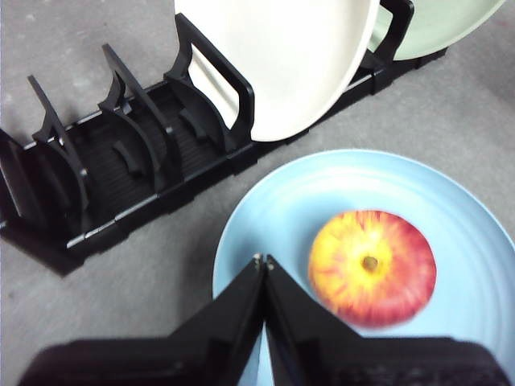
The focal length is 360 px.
With the camera turning leftward, would whatever is at the centre of the current view leave the shot later or earlier than the apple?
1. earlier 2. later
Answer:
2
If this photo were printed across a two-page spread, which page would the apple be on, right or left?
1. left 2. right
Answer:
2
